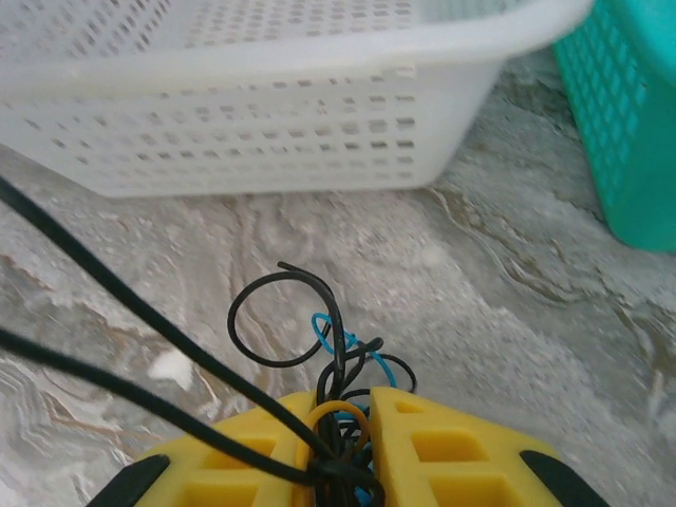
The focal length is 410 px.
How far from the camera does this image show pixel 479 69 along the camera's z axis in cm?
12.9

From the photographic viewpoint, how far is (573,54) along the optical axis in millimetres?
205

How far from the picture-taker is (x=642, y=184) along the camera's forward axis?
14.8cm

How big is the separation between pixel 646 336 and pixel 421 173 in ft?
0.369

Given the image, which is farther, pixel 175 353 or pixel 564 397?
pixel 175 353

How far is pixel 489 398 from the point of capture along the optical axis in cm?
15.7

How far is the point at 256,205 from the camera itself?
0.735ft

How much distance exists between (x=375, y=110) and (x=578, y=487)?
123 millimetres

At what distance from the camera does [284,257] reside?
20.4 centimetres

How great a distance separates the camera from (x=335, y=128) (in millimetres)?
157

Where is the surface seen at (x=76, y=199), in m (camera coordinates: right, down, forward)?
(-0.157, -0.033, 0.245)

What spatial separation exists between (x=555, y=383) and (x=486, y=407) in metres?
0.028

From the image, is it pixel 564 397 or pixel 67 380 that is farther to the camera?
pixel 67 380

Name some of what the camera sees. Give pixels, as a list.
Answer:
- cables (337, 318)

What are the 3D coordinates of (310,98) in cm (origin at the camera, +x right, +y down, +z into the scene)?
(-1.0, -5.3, 14.0)

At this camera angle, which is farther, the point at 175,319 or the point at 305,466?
the point at 175,319

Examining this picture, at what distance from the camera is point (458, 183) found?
214 mm

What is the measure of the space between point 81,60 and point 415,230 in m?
0.147
